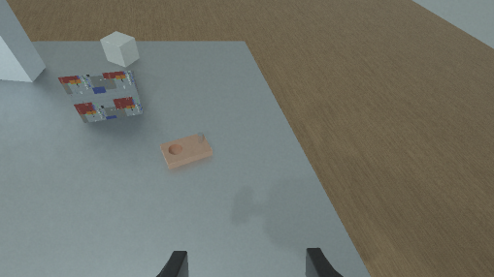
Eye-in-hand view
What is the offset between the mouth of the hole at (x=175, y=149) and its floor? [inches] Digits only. 0.3
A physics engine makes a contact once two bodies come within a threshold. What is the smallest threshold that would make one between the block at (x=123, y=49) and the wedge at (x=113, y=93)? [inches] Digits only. 0.5
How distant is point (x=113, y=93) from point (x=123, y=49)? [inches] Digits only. 6.3
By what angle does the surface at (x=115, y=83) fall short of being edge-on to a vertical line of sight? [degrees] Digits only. 0
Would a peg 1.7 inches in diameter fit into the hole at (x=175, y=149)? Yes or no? no
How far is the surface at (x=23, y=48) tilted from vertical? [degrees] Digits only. 0
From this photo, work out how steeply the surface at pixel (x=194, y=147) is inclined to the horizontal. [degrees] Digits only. 1
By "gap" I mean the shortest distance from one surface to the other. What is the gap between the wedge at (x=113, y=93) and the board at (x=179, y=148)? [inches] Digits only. 3.6
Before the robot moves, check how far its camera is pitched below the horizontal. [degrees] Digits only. 47
